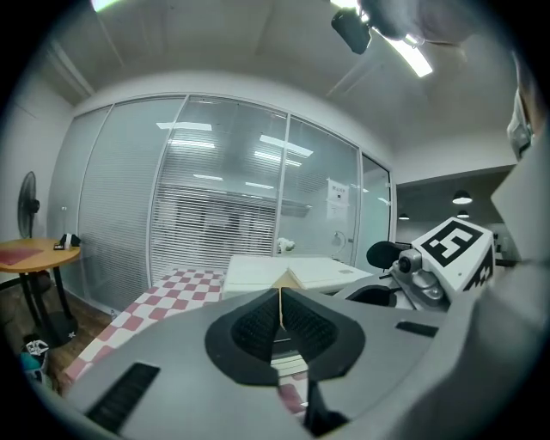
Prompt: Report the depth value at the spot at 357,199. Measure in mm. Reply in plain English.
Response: The spot at 357,199 has a depth from the camera of 1428mm.

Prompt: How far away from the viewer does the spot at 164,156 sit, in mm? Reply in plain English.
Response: From the viewpoint of this photo, the spot at 164,156 is 815mm away.

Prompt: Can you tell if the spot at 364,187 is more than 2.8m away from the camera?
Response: no

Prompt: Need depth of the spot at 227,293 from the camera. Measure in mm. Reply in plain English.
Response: In camera coordinates, the spot at 227,293 has a depth of 205mm.

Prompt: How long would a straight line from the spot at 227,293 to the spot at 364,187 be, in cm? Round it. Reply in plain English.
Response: The distance of the spot at 227,293 from the spot at 364,187 is about 190cm.

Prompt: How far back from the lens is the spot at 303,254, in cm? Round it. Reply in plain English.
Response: The spot at 303,254 appears at a camera distance of 120cm.

